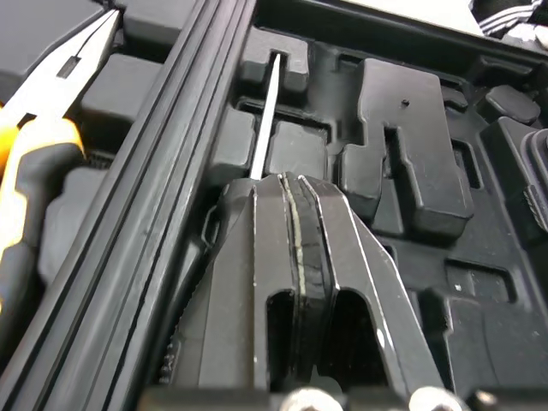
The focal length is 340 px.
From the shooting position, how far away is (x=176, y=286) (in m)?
0.089

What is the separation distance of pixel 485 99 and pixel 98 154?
0.637 ft

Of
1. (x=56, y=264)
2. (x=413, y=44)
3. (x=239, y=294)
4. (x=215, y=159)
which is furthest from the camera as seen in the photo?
(x=413, y=44)

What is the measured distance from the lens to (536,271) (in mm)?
128

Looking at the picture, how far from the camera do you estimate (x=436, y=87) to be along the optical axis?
0.172 meters

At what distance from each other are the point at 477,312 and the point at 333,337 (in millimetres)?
72

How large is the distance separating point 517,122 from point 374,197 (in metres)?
0.113

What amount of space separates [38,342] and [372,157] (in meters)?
0.121

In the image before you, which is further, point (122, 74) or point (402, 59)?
point (402, 59)

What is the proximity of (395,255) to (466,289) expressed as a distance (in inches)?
1.15

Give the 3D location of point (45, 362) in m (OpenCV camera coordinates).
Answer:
(-0.049, 0.034, 0.071)

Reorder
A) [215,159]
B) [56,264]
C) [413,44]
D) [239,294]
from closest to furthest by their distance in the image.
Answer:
[239,294] → [56,264] → [215,159] → [413,44]

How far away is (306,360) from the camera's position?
62 mm

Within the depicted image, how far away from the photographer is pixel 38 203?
0.307 feet

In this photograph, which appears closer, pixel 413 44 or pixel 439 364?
pixel 439 364

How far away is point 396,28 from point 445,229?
0.389ft

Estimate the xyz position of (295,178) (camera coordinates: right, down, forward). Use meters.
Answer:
(0.006, -0.006, 0.084)

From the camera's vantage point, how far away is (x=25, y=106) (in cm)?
11.1

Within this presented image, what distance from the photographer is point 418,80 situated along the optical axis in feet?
0.564

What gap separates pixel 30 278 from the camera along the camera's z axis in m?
0.083

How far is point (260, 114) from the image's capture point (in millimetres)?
156

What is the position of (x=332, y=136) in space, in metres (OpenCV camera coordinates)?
(0.027, -0.030, 0.151)

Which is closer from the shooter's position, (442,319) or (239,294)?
(239,294)
